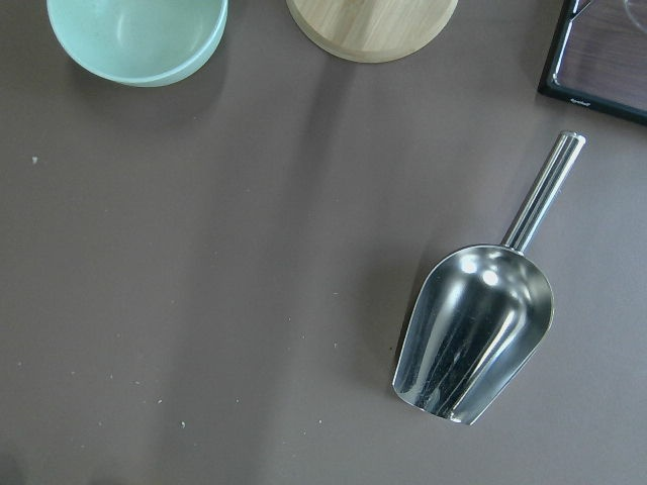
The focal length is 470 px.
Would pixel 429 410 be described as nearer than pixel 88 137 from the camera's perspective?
Yes

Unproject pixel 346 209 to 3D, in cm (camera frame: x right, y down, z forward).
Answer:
(1.8, -2.6, 39.0)

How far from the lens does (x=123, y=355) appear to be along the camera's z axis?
1.279 feet

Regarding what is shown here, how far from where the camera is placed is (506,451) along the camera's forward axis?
0.38 meters

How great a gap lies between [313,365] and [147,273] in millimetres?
159

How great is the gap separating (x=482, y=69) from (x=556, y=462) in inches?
12.94

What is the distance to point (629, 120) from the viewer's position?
38.4 centimetres

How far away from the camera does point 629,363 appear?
379 mm

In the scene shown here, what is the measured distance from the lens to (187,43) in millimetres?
390

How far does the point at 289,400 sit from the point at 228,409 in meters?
0.05

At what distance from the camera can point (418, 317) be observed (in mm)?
358

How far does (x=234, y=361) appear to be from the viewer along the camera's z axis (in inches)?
15.26

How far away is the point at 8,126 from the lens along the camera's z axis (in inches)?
15.71

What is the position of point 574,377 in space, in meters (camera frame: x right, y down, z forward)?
(0.203, 0.111, 0.380)

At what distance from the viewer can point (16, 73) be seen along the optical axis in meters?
0.40

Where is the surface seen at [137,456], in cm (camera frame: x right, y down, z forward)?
(-15.5, 17.8, 38.7)

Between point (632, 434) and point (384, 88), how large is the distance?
349mm

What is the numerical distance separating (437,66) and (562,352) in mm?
258

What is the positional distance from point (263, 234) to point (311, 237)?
41 millimetres
